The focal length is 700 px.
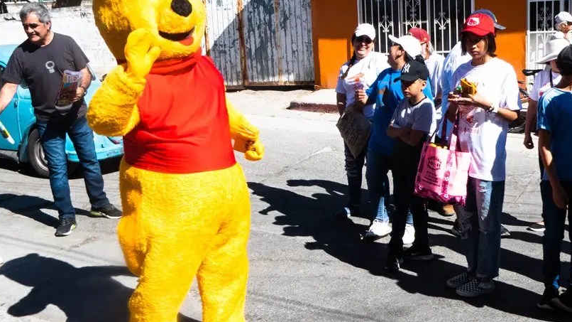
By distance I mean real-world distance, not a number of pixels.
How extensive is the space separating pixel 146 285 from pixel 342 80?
324 cm

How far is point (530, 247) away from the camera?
18.3ft

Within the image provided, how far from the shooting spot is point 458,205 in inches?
180

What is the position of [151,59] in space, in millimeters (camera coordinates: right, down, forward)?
(-675, -510, 3498)

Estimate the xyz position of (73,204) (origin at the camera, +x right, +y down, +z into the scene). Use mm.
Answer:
(-2188, 443, 7264)

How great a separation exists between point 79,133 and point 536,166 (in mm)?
5116

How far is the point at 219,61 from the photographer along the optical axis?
14.7 m

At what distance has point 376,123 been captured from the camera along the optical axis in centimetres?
538

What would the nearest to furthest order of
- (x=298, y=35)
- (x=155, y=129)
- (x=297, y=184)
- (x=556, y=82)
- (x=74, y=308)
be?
(x=155, y=129) → (x=74, y=308) → (x=556, y=82) → (x=297, y=184) → (x=298, y=35)

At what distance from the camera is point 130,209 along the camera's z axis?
3.77 meters

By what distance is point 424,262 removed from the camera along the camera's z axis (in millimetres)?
5333

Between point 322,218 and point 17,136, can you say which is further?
point 17,136

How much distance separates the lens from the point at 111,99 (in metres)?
3.44

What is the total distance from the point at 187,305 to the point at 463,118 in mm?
2237

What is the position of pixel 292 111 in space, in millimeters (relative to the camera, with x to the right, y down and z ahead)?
(106, -854, 12115)

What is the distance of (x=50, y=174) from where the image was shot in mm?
6321

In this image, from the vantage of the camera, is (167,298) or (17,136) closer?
(167,298)

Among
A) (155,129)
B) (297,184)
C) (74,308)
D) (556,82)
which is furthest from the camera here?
(297,184)

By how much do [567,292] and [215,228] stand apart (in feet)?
7.40

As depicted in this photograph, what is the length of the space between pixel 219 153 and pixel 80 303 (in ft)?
5.91

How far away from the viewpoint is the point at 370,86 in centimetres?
606

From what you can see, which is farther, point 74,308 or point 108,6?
point 74,308

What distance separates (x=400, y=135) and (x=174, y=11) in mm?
1964
